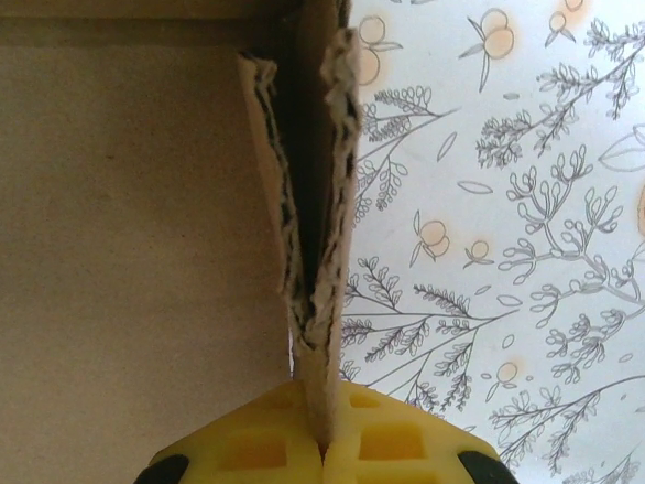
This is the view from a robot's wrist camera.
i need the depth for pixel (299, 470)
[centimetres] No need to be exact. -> The camera is 6 centimetres from pixel (299, 470).
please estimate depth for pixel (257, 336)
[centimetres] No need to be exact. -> Depth: 13 centimetres.
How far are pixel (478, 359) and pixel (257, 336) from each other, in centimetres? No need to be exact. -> approx 9 centimetres
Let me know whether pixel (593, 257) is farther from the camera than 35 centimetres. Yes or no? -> no
